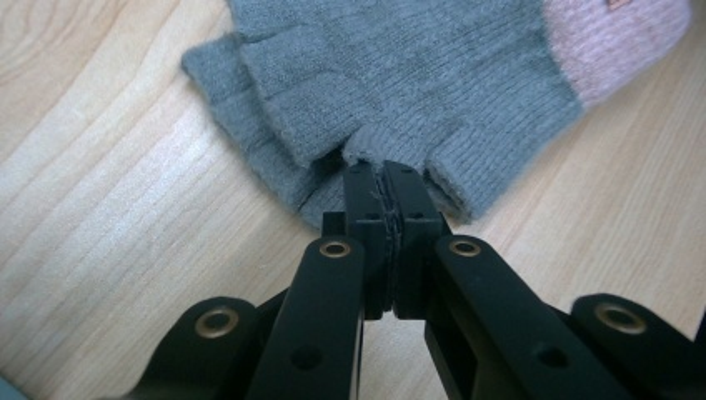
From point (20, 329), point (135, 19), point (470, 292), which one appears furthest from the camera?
point (135, 19)

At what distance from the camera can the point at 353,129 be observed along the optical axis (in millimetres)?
118

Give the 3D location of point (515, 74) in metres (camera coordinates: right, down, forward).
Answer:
(0.064, -0.050, 0.143)

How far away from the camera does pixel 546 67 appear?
0.471 feet

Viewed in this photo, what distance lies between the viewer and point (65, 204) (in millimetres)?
116

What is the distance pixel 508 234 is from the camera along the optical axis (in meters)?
0.142

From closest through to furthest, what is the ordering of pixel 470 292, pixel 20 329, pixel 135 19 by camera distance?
pixel 470 292
pixel 20 329
pixel 135 19

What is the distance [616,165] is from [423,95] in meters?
0.097

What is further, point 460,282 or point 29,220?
point 29,220

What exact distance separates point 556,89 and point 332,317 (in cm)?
13.5

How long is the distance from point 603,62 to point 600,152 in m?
0.041

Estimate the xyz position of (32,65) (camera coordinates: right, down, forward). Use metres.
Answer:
(-0.112, -0.047, 0.126)

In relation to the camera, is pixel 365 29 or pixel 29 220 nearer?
pixel 29 220

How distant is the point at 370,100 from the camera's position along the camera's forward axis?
13.1 centimetres

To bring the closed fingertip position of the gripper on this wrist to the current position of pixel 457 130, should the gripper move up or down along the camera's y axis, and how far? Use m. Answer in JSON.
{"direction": "up", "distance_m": 0.021}

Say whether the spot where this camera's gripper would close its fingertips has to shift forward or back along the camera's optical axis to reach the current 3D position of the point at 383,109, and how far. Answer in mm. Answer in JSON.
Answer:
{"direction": "forward", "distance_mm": 22}

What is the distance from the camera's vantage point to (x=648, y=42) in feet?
0.453

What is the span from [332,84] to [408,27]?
0.132 feet

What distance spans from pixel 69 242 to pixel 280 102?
8.1cm

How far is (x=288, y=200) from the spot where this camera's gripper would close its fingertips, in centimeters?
3.3

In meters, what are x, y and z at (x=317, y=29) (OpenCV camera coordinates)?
(-0.014, -0.066, 0.138)

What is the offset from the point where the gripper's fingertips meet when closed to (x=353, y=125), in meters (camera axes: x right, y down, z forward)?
(-0.005, -0.020, 0.010)

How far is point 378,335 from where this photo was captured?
0.408 ft

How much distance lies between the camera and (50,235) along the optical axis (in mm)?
113

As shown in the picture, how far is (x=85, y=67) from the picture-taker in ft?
0.422

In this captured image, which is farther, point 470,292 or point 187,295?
point 187,295

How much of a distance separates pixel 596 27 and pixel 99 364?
0.207 metres
